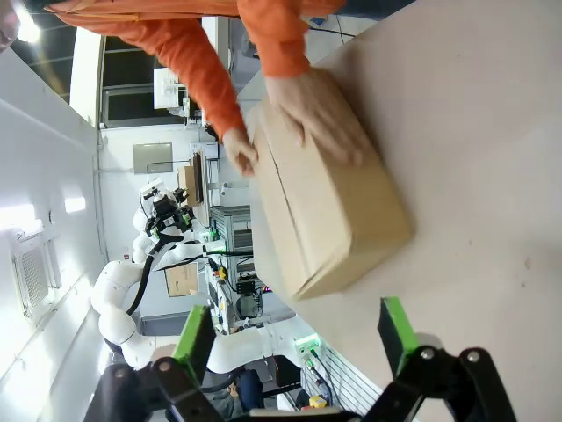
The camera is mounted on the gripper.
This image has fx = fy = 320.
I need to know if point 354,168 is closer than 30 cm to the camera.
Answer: no
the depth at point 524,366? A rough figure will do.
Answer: The depth is 24 cm.
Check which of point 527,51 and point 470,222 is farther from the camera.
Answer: Point 470,222 is the farther one.
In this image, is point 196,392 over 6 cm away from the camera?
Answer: yes
